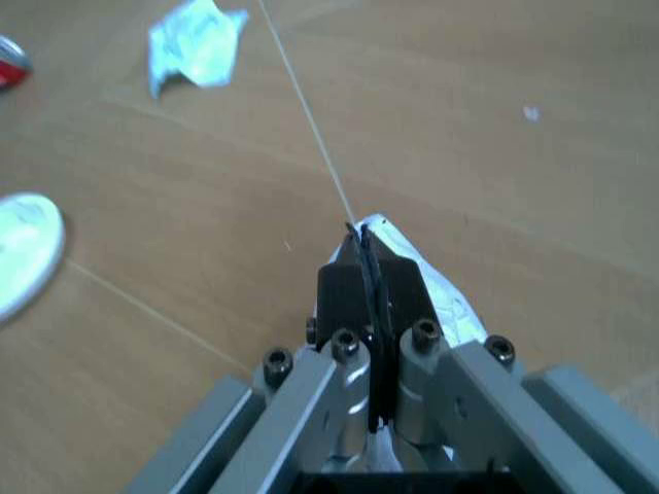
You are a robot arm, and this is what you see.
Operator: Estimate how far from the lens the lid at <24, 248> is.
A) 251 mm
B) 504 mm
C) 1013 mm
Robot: A) 251 mm
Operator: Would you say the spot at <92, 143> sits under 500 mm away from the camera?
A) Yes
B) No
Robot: A) Yes
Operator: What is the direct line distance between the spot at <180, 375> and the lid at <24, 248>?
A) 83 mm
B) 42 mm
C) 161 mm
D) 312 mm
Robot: C) 161 mm
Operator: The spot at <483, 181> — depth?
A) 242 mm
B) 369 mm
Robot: A) 242 mm
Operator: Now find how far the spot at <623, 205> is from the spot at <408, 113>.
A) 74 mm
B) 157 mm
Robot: B) 157 mm
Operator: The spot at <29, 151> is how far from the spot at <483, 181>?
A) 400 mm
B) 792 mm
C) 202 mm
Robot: A) 400 mm
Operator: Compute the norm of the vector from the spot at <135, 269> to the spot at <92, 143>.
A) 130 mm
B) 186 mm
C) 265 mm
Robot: A) 130 mm
